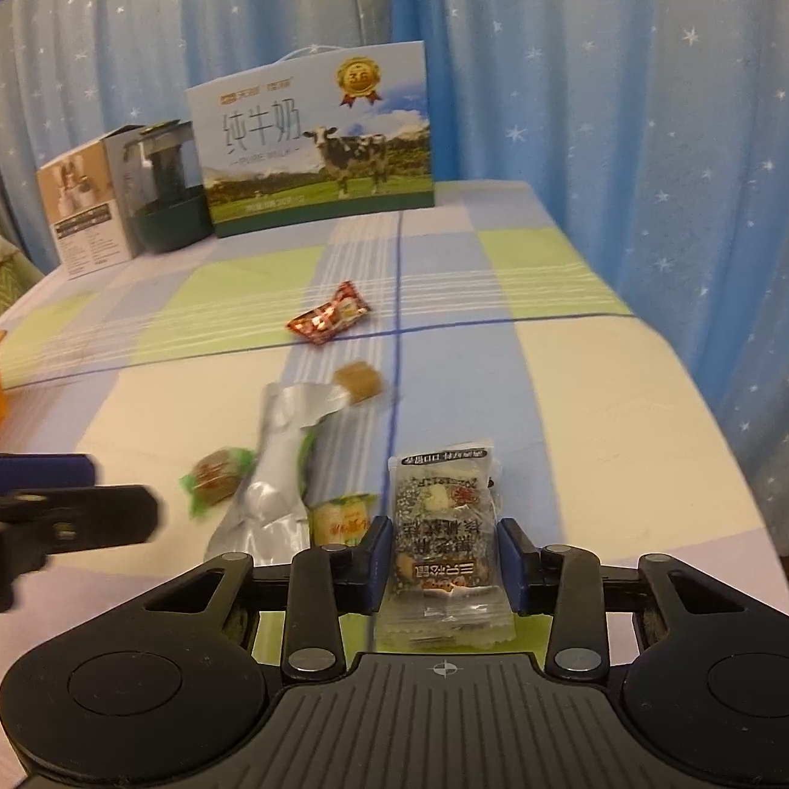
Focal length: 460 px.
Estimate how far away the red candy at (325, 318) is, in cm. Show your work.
True size ≈ 5.0 cm
Opposite edges: (300, 338), (360, 294)
Size in the image = √((360 - 300)² + (338 - 294)²) = 74 px
Depth = focal length · true size / size in the image = 460 · 5.0 / 74 = 31.1 cm
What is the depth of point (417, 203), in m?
0.479
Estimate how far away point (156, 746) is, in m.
0.034
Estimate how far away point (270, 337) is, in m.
0.300
